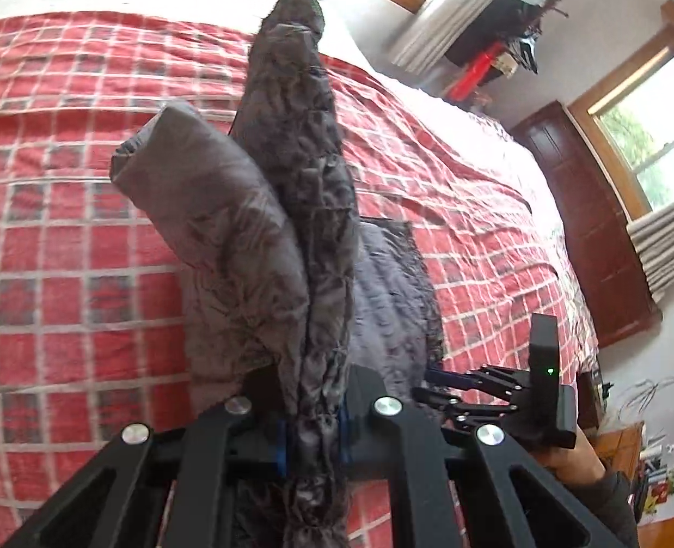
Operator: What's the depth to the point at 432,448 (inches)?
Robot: 2.6 inches.
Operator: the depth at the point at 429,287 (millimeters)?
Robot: Close to 413 millimeters.
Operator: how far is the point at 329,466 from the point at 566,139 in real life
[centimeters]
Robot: That's roughly 278.4 centimeters.
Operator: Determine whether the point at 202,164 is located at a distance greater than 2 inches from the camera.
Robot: Yep.
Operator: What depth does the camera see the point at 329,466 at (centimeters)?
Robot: The camera is 8.1 centimeters from the point at 329,466.
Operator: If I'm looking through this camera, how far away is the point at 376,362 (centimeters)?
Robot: Roughly 30.2 centimeters from the viewpoint.
